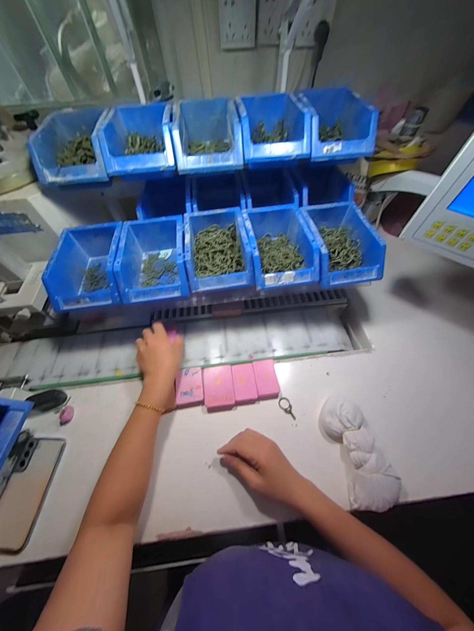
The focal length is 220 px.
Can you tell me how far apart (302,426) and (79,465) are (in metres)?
0.409

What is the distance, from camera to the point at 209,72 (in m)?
0.601

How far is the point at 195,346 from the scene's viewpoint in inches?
19.17

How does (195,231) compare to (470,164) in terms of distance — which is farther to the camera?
(195,231)

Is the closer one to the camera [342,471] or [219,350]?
[342,471]

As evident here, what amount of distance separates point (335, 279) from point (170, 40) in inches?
29.89

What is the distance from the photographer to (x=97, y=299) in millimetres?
401

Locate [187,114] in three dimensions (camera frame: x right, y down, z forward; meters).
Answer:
(-0.106, -0.431, 0.467)

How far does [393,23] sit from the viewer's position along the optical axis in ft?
2.526

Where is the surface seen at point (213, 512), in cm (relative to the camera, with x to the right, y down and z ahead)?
(-3.8, 31.3, 34.6)

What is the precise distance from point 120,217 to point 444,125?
1078mm

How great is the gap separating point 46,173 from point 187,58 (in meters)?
0.518

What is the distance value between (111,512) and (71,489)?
0.502ft

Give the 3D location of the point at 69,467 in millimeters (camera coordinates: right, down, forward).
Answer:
(-298, 270, 388)

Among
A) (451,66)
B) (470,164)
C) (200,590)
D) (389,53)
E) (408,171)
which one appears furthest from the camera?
(389,53)

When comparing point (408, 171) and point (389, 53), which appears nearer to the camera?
point (408, 171)

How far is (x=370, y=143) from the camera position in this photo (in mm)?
415

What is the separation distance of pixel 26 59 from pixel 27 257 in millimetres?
833

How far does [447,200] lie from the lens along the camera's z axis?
348mm

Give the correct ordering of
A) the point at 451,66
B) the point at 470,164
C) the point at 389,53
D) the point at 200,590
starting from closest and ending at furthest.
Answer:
the point at 200,590
the point at 470,164
the point at 451,66
the point at 389,53

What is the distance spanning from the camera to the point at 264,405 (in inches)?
16.85

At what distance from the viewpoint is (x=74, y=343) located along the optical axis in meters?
0.503

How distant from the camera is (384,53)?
823mm
